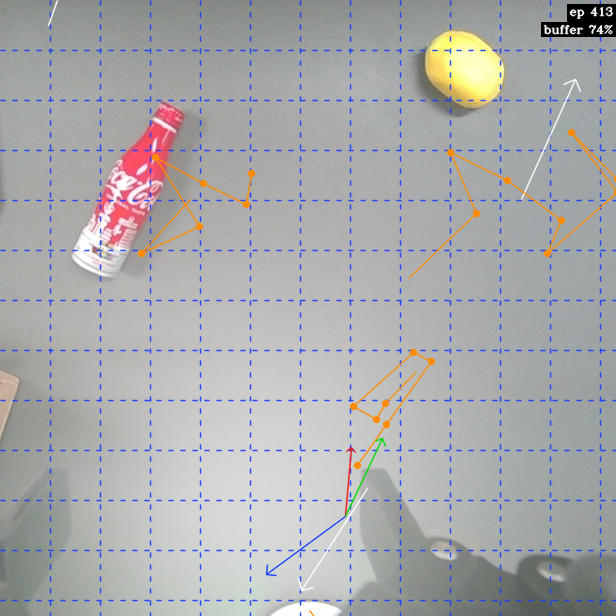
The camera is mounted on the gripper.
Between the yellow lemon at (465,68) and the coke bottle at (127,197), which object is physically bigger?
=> coke bottle
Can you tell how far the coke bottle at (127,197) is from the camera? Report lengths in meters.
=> 0.494
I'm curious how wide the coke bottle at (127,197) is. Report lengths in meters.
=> 0.052
